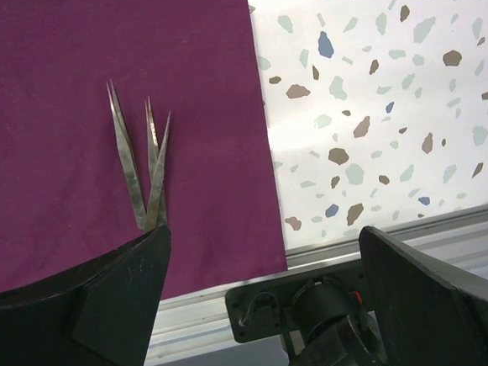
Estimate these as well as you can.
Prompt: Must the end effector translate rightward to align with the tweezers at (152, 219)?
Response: no

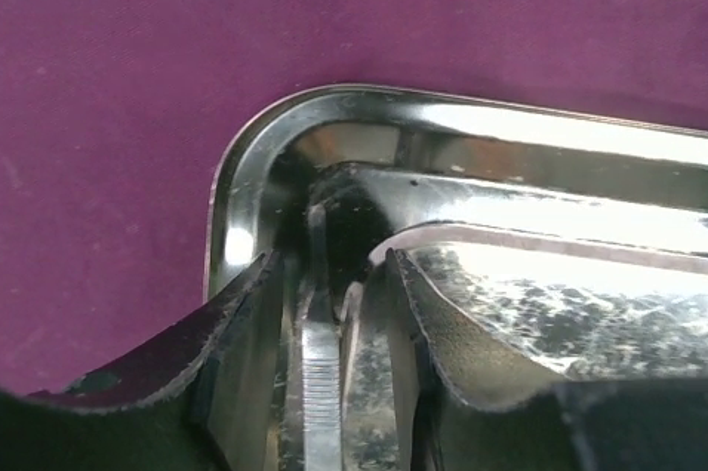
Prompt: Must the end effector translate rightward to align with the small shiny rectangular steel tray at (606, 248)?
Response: yes

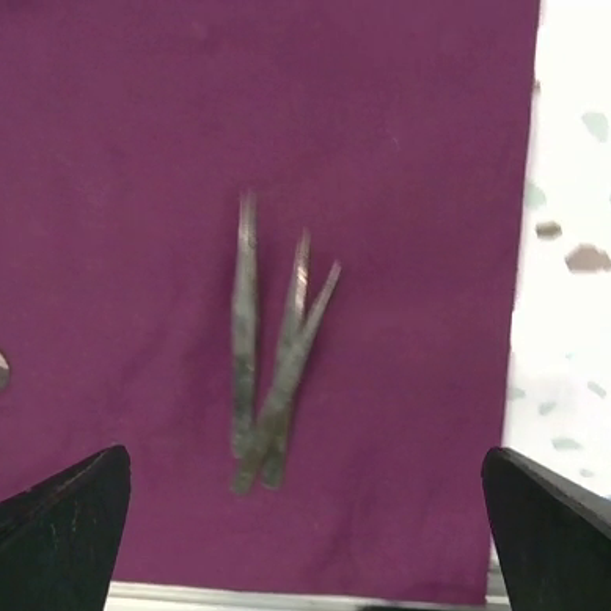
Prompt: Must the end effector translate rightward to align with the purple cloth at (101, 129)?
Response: no

